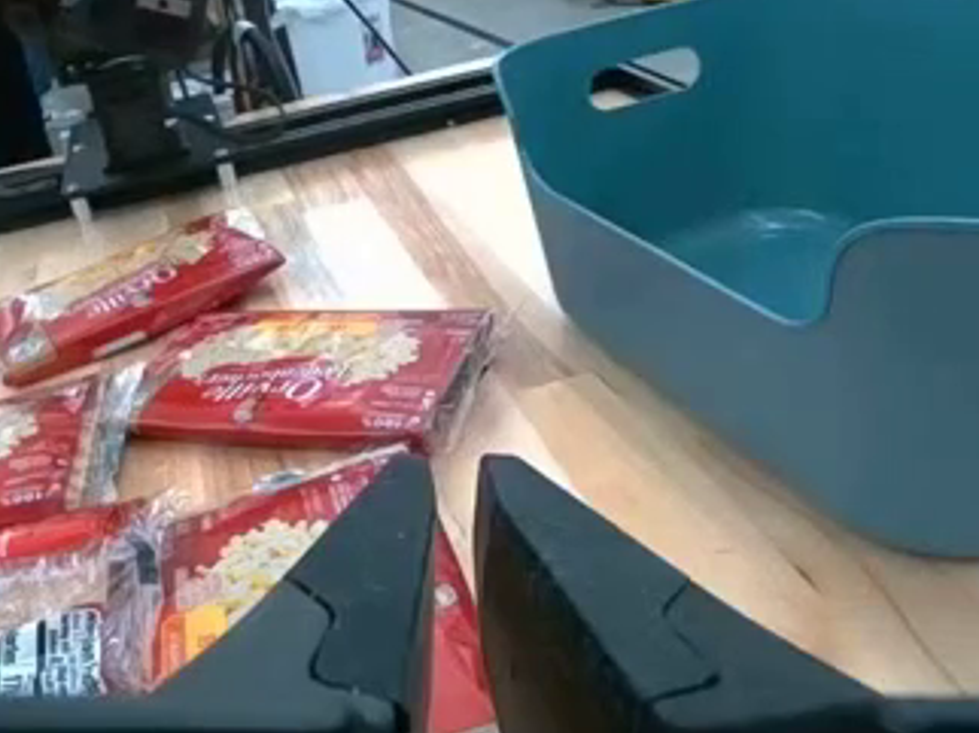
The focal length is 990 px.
If the teal basket at pixel x=940, y=244 is the reference, is the red plastic popcorn bag at pixel x=183, y=275 farther from the camera or closer?

farther

Pick the red plastic popcorn bag at pixel x=183, y=275 as your reference: is the teal basket at pixel x=940, y=244 to the left or to the right in the frame?

right

